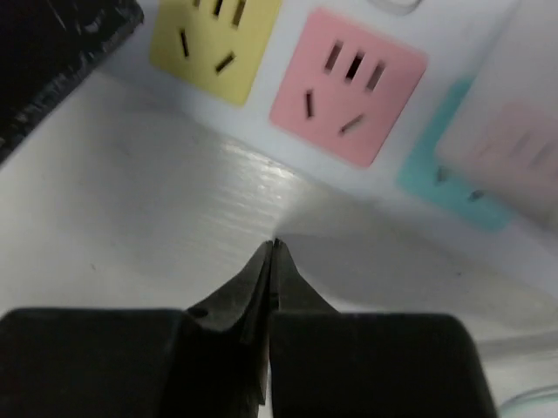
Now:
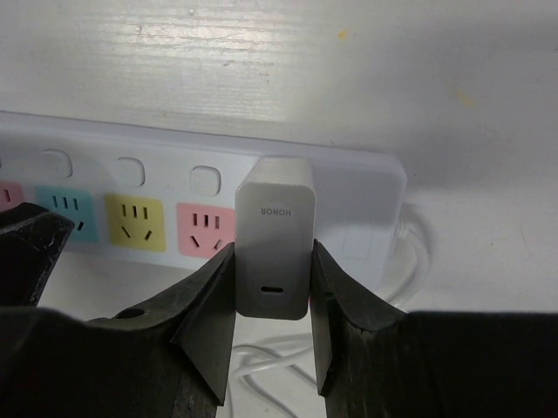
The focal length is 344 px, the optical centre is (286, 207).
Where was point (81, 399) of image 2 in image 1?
on the gripper
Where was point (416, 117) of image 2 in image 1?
out of view
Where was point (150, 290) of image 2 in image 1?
[192, 192]
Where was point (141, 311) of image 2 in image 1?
on the gripper
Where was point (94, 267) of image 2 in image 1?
[113, 131]
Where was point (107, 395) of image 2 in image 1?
on the gripper
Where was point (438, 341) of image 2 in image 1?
on the gripper
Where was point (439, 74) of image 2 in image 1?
out of view
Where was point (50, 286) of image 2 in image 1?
[38, 149]
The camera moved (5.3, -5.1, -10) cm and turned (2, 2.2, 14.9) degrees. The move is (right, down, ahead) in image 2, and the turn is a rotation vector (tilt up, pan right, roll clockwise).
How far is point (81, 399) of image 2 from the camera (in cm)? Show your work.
Same point in image 1: it moves with the camera, so can't triangulate
Depth ≈ 4.3 cm
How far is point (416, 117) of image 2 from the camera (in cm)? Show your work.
Same point in image 1: out of view, so can't triangulate
Depth ≈ 18.2 cm
